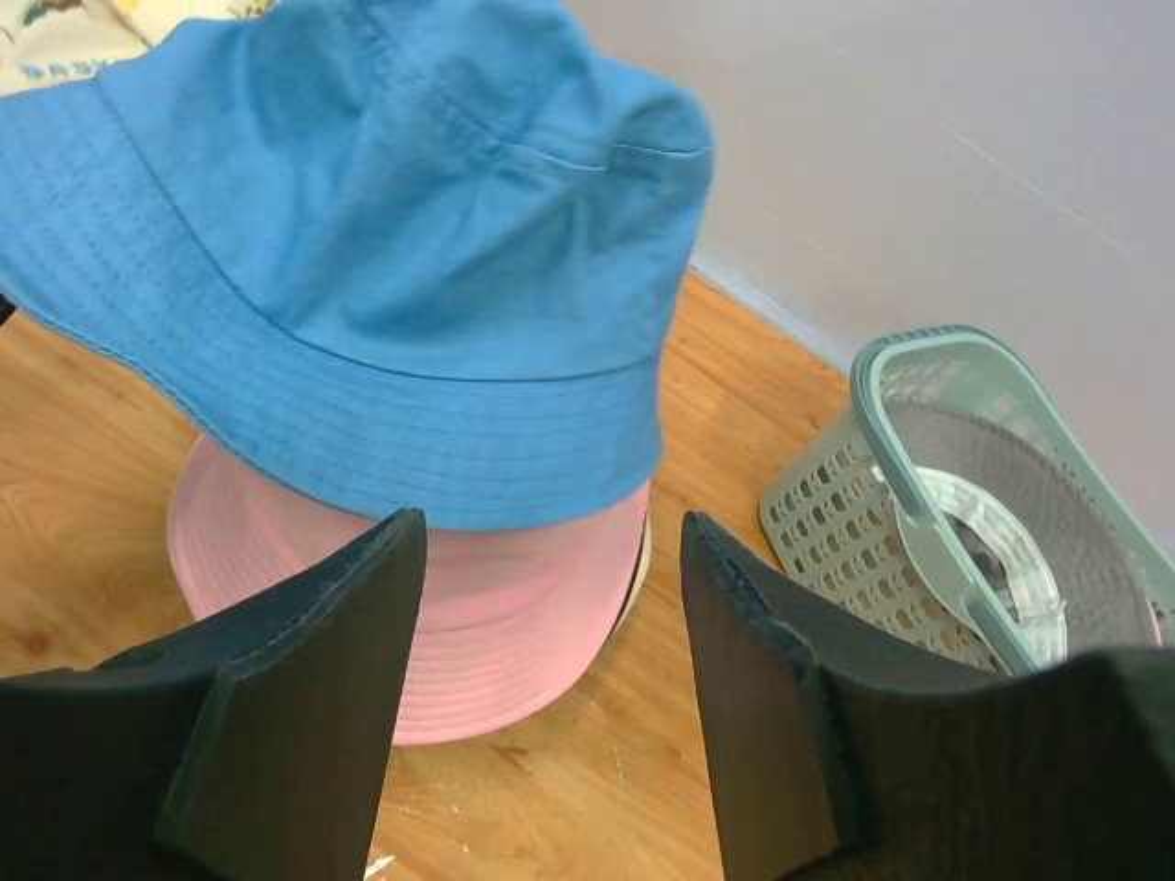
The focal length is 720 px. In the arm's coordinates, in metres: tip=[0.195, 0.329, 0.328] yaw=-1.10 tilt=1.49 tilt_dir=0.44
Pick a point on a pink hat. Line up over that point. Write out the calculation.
Pink hat: at (524, 604)
Where the gripper would land: (367, 782)
Error right in the image ≈ 0.043 m
Error up in the image ≈ 0.053 m
Image right, in the arm's axes = (cos(yaw), sin(yaw)) = (cos(-1.10), sin(-1.10)) = (0.454, -0.891)
Image up, in the arm's axes = (-sin(yaw), cos(yaw)) = (0.891, 0.454)
Move = error right × image right + error up × image up = 0.043 × (0.454, -0.891) + 0.053 × (0.891, 0.454) = (0.067, -0.014) m
Goal = tip + move = (0.195, 0.329) + (0.067, -0.014) = (0.262, 0.315) m
Distance to move = √(0.067² + (-0.014)²) = 0.068 m
Already lined up (within 0.02 m)? 0.068 ≥ 0.02, so no
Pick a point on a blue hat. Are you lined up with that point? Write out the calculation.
Blue hat: at (386, 230)
Where the gripper would land: (367, 782)
Error right in the image ≈ -0.047 m (measured in the arm's xy plane; from this camera angle, the point appears right of the landing spot)
Error up in the image ≈ 0.108 m
Image right, in the arm's axes = (cos(yaw), sin(yaw)) = (cos(-1.10), sin(-1.10)) = (0.454, -0.891)
Image up, in the arm's axes = (-sin(yaw), cos(yaw)) = (0.891, 0.454)
Move = error right × image right + error up × image up = -0.047 × (0.454, -0.891) + 0.108 × (0.891, 0.454) = (0.075, 0.091) m
Goal = tip + move = (0.195, 0.329) + (0.075, 0.091) = (0.270, 0.420) m
Distance to move = √(0.075² + 0.091²) = 0.118 m
Lined up (within 0.02 m)? 0.118 ≥ 0.02, so no
